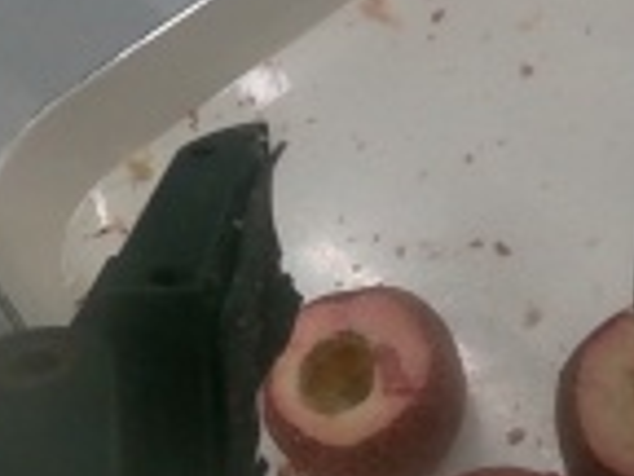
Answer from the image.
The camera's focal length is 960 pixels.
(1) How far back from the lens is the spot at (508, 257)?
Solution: 6 in
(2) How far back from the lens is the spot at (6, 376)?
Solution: 3 in
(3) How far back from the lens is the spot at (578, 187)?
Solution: 6 in
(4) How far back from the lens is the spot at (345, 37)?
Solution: 8 in
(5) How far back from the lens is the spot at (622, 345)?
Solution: 5 in
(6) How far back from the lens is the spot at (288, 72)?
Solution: 8 in
